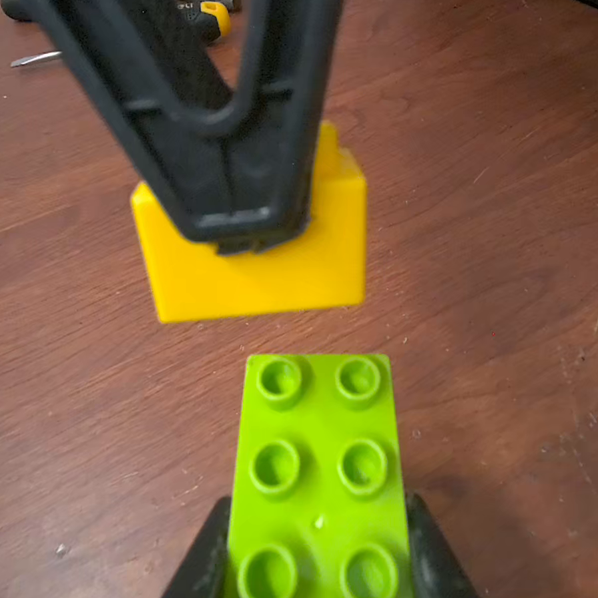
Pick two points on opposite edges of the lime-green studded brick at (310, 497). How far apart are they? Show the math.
Actual size ≈ 3.1 cm
Edge pixels: (233, 497), (403, 497)
Size in the image = 403 − 233 = 170 px
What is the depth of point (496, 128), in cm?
24.5
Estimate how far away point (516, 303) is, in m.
0.174
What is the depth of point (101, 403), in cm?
16.5
